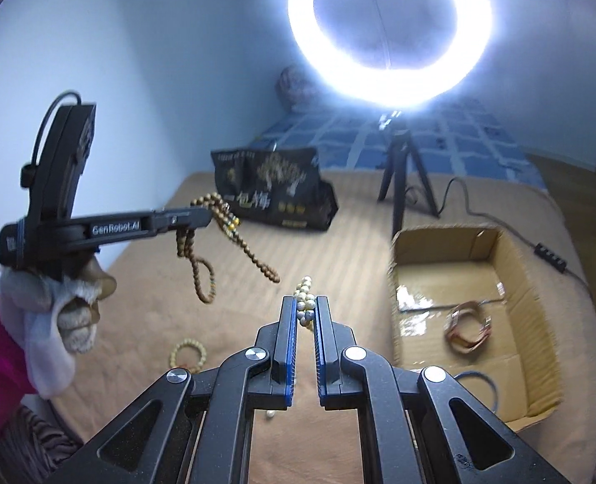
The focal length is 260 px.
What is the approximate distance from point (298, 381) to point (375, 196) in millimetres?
366

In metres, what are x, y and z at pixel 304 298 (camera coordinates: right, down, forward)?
(0.003, 0.027, 0.122)

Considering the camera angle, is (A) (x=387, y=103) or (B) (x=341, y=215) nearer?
(A) (x=387, y=103)

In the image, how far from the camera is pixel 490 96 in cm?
98.1

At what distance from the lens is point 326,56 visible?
0.279 meters

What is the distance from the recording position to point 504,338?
216 mm

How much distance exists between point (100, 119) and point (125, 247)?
32.6 centimetres

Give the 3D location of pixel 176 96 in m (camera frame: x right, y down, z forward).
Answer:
(-0.358, -0.424, 0.601)

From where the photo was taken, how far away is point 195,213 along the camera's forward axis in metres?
0.201

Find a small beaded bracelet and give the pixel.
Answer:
(188,353)

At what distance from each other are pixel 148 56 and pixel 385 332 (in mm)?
814

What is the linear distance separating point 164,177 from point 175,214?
56.1 cm

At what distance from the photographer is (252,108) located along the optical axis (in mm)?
927

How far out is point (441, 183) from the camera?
469mm

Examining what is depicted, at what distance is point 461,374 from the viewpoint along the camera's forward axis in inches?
8.05

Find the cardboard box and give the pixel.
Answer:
(514, 278)

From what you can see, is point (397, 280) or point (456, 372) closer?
point (456, 372)

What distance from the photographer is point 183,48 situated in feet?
1.827

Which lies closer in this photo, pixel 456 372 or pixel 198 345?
pixel 456 372
